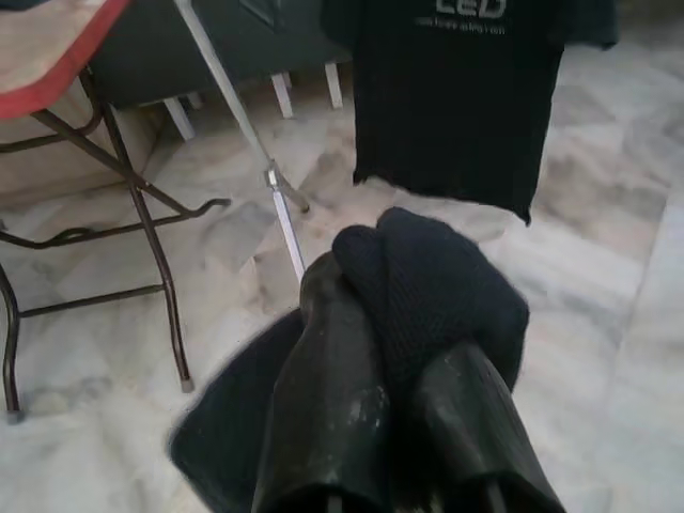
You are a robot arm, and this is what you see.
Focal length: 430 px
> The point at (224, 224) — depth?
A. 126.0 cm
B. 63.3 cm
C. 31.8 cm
A
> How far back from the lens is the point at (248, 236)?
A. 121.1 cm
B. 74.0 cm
A
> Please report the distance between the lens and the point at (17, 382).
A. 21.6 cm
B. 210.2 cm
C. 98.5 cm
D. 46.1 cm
C
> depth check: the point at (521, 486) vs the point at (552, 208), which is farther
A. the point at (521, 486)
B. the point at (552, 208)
B
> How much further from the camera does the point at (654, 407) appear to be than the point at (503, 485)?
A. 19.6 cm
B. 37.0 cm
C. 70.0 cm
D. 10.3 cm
C
